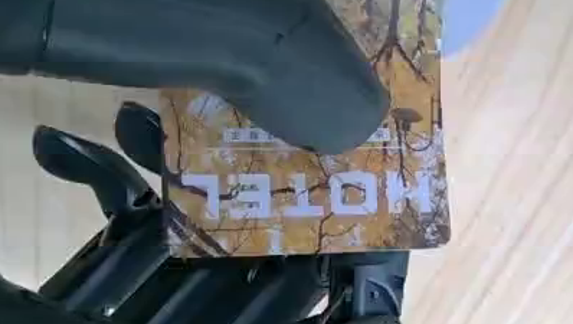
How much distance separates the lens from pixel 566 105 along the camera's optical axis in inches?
6.97

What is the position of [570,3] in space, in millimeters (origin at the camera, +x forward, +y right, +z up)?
(161, 75, 42)

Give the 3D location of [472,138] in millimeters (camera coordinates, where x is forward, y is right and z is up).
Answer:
(182, 56, 7)

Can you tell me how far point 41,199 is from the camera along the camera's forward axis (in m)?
0.197

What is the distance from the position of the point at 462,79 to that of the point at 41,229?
0.136m

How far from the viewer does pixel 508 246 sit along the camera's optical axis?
206mm

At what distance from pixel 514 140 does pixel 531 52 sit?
0.028 meters

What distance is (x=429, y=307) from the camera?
0.220 m

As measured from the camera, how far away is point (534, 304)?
0.223 meters

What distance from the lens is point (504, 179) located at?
0.625 ft

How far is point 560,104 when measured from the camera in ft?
0.580

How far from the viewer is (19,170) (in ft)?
0.630
